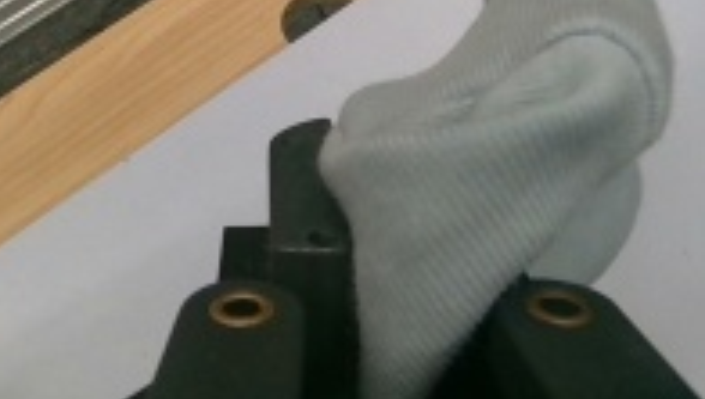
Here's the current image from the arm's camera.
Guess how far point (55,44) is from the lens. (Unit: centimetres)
121.9 centimetres.
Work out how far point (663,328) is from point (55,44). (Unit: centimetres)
109.3 centimetres.
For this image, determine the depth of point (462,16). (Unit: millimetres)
450 millimetres.
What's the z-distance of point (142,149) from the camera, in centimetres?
41.7 centimetres.
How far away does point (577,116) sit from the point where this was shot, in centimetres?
7.8 centimetres.
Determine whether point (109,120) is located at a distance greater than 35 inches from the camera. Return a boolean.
False
